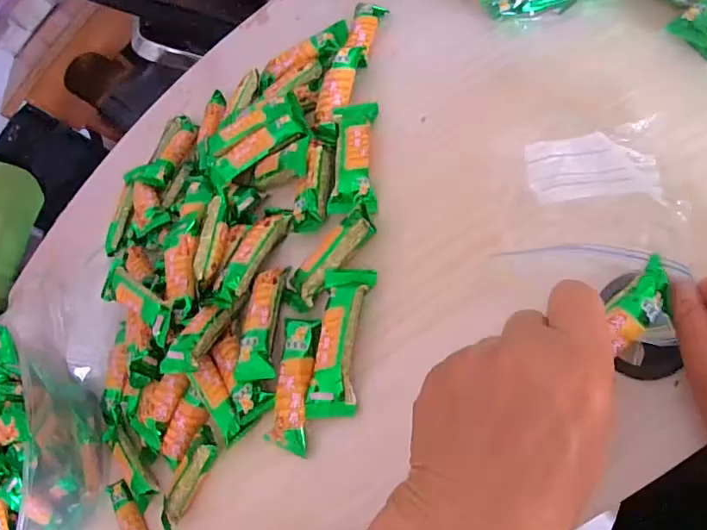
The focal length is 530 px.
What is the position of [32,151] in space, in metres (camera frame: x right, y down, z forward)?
(-1.045, -0.426, 1.461)

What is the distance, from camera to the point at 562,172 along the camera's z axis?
27.3 centimetres

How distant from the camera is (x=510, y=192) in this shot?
0.31 m

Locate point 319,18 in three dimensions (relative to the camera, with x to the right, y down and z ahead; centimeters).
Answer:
(-4.6, -25.5, 50.3)

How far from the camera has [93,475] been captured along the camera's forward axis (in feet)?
1.29

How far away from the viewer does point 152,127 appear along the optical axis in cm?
57.5

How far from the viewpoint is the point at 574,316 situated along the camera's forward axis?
186 millimetres

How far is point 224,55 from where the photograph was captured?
562mm

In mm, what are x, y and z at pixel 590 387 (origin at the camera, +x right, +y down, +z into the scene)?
(80, 40, 163)

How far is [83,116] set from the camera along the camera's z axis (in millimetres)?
1163

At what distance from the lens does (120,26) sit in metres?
0.92

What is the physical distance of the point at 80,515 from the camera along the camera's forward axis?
15.32 inches
